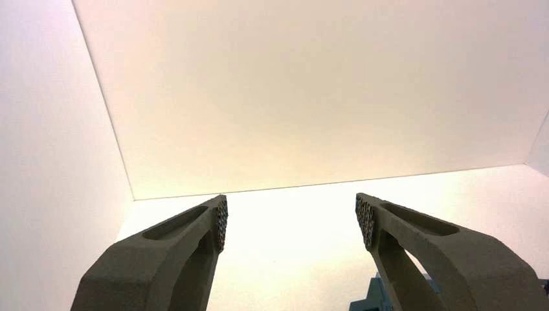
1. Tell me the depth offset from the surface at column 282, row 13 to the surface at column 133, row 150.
106 mm.
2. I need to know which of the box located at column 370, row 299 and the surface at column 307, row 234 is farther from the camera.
The surface at column 307, row 234.
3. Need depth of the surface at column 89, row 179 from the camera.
519 mm.
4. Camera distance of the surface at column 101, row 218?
558 mm.
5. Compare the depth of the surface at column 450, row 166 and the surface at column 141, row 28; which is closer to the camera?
The surface at column 141, row 28.
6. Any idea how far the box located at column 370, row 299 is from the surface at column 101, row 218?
516 mm.
